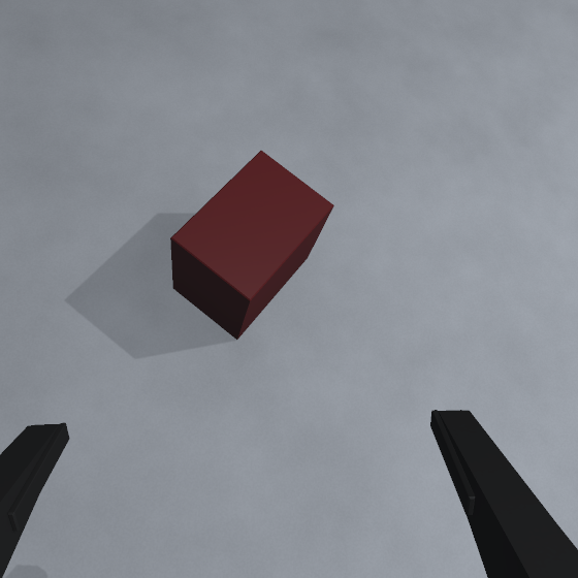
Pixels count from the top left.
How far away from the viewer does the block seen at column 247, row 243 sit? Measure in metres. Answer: approximately 0.193 metres
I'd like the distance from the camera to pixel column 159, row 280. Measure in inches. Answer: approximately 9.2 inches
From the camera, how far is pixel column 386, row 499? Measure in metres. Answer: approximately 0.217 metres
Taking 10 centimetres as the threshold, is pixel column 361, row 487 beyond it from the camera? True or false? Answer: true
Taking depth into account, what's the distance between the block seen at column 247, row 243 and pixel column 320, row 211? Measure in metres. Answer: approximately 0.032 metres
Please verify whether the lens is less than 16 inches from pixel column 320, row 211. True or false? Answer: true
